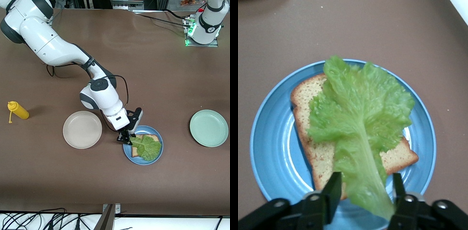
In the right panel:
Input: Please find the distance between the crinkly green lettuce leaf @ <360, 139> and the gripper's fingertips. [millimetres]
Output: 40 millimetres from the fingertips.
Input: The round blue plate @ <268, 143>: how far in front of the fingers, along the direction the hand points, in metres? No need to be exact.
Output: Estimated 0.03 metres.
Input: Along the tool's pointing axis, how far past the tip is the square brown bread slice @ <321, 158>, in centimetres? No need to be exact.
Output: 2 centimetres or so.
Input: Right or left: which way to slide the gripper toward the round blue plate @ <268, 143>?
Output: I'm going with left.
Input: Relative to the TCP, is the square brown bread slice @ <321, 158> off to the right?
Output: No.
